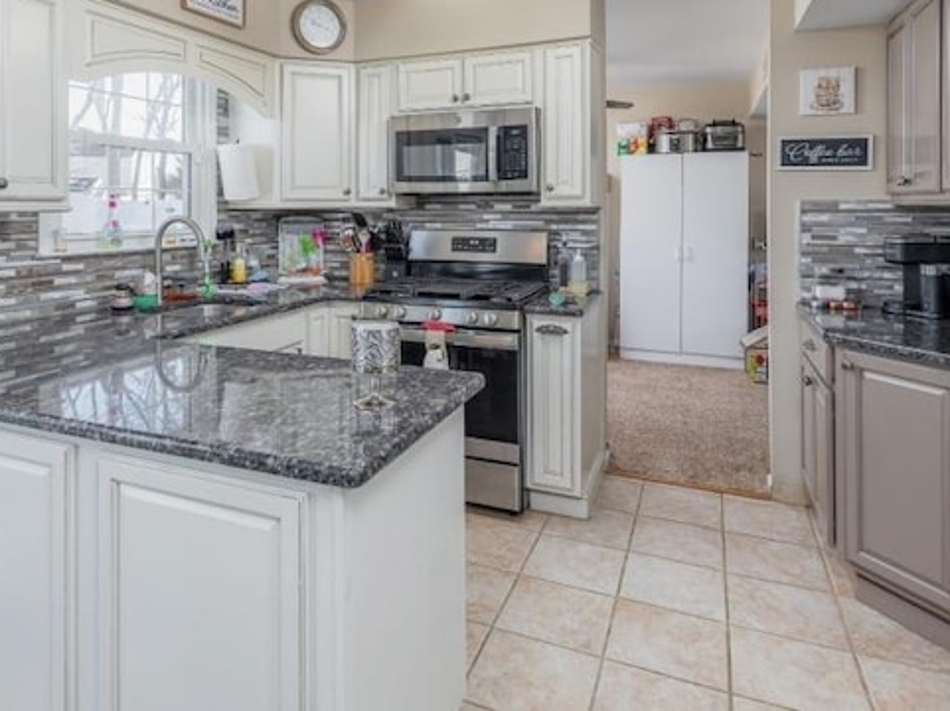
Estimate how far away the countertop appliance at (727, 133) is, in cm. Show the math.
Edges: (703, 135), (745, 135)
Physical size ~ 35.2 cm
Size in pixels = 745 - 703 = 42 px
Focal length ~ 690 px
Distance from the camera = focal length * physical size / size in pixels = 690 * 35.2 / 42 = 578.3 cm
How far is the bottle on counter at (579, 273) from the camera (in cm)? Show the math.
Edges: (578, 249), (578, 297)
Physical size ~ 24.3 cm
Size in pixels = 297 - 249 = 48 px
Distance from the camera = focal length * physical size / size in pixels = 690 * 24.3 / 48 = 349.3 cm
